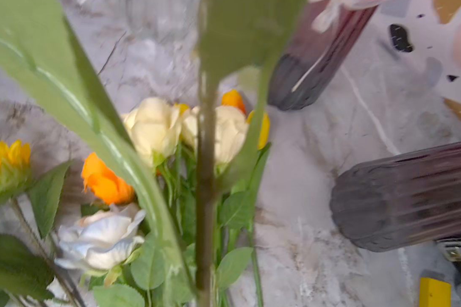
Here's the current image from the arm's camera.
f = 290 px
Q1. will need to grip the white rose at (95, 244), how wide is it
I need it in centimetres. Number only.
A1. 5

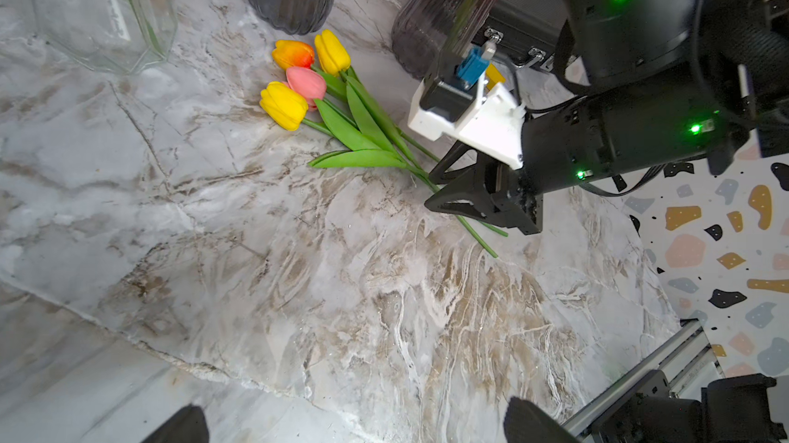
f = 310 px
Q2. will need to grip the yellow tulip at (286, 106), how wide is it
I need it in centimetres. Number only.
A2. 3

